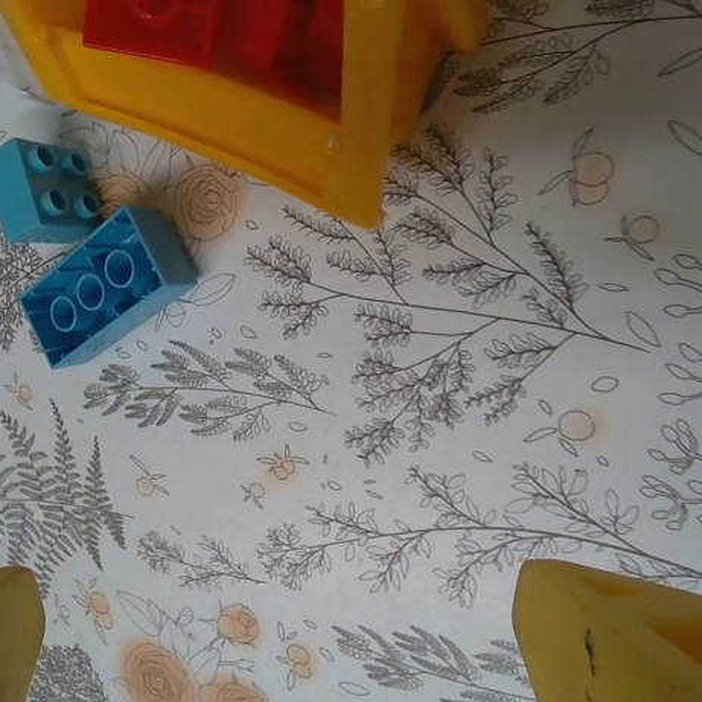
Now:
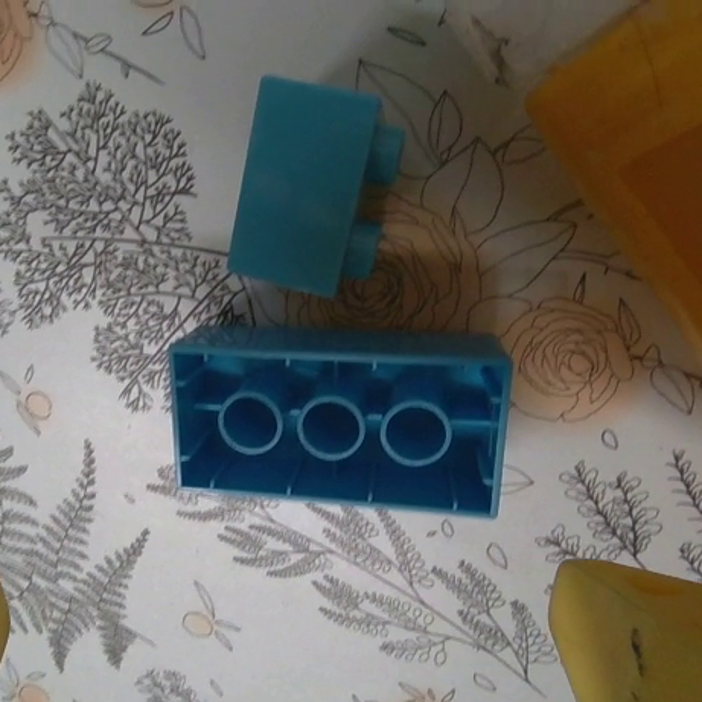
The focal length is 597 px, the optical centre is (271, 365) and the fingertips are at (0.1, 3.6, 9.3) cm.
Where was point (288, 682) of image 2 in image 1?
[205, 498]
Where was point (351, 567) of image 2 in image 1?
[190, 391]
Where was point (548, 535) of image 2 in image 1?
[262, 301]
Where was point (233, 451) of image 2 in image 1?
[61, 332]
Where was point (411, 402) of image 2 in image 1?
[110, 254]
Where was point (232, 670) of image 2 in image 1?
[175, 510]
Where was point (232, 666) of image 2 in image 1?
[174, 506]
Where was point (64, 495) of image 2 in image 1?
[55, 440]
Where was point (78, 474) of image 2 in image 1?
[55, 422]
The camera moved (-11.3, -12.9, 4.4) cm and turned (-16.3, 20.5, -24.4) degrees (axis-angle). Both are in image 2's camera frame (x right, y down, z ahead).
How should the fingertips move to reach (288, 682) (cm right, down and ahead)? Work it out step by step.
Same point in image 1: (205, 498)
Lens distortion: small
Without the rotation = (205, 498) rotated by (16.3, -20.5, 24.4) degrees = (-41, 243)
Shift in y = 243 - 682 = -439 px
Pixels from centre = 243 - 365 = -122 px
Depth = (focal length * move down - pixels from centre * move ahead) / shift = (597 * (-12.9) - (-122) * 4.4) / (-439) = (-7701.3 - (-536.8)) / (-439) = -7164.5 / (-439) = 16.3 cm
Right of the camera = (x - centre x) * depth / focal length = (288 - 271) * 16.3 / 597 = 0.5 cm
Down from the camera = (y - centre y) * depth / focal length = (682 - 365) * 16.3 / 597 = 8.7 cm
Offset = (right, down, depth) - fingertips = (0.5, 8.7, 16.3) - (0.1, 3.6, 9.3) = (0.4, 5.1, 7.0) cm
Between the fingers? no
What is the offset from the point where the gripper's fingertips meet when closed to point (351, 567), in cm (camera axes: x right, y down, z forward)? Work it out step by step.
Same point in image 1: (190, 391)
Lens distortion: small
Without the rotation = (190, 391) rotated by (16.3, -20.5, 24.4) degrees = (-17, 121)
Shift in y = 121 - 567 = -446 px
Pixels from centre = 121 - 365 = -244 px
Depth = (focal length * move down - pixels from centre * move ahead) / shift = (597 * (-12.9) - (-244) * 4.4) / (-446) = (-7701.3 - (-1073.6)) / (-446) = -6627.7 / (-446) = 14.9 cm
Right of the camera = (x - centre x) * depth / focal length = (351 - 271) * 14.9 / 597 = 2.0 cm
Down from the camera = (y - centre y) * depth / focal length = (567 - 365) * 14.9 / 597 = 5.0 cm
Offset = (right, down, depth) - fingertips = (2.0, 5.0, 14.9) - (0.1, 3.6, 9.3) = (1.9, 1.4, 5.6) cm
Between the fingers? no
